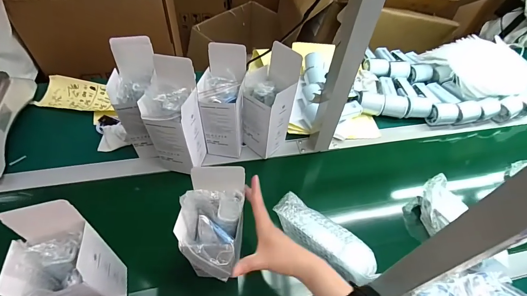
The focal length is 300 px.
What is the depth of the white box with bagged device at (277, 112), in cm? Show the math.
Opposite edges: (280, 42), (255, 153)
True size ≈ 23.5 cm
Apparent size = √((280 − 255)² + (153 − 42)²) = 114 px
Depth = focal length × true size ÷ apparent size = 300 × 23.5 ÷ 114 = 61.8 cm
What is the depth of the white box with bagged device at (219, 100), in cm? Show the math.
Opposite edges: (223, 43), (217, 155)
True size ≈ 23.1 cm
Apparent size = √((223 − 217)² + (155 − 43)²) = 112 px
Depth = focal length × true size ÷ apparent size = 300 × 23.1 ÷ 112 = 61.9 cm
